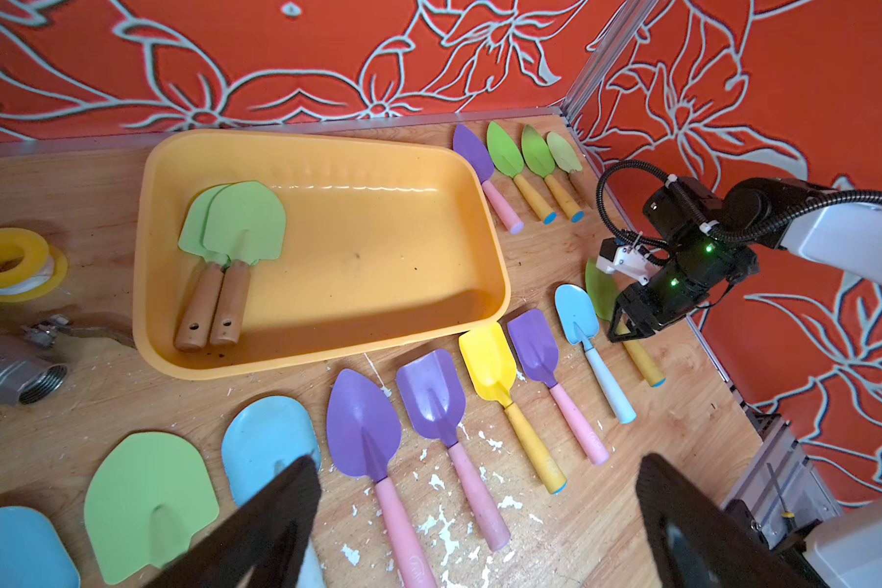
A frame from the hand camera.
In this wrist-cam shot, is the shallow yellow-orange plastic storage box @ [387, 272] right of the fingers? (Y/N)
N
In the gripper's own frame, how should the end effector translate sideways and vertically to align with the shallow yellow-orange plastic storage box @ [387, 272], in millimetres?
left by 116 millimetres / down by 95 millimetres
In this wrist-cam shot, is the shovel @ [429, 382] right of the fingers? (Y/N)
N
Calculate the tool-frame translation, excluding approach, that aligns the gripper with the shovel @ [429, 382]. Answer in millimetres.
left by 54 millimetres / down by 181 millimetres
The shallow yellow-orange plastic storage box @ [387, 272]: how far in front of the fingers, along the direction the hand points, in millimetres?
331 millimetres
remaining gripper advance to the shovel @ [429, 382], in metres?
0.231 metres
